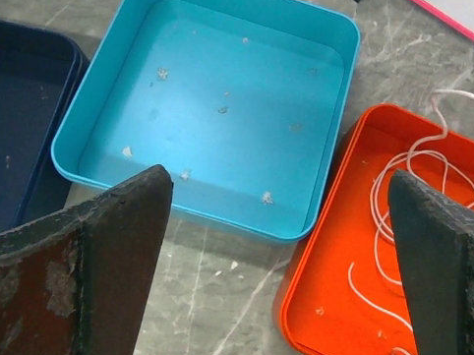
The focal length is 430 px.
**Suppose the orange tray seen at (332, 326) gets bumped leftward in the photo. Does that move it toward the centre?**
yes

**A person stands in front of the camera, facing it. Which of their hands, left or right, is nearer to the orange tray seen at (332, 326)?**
left

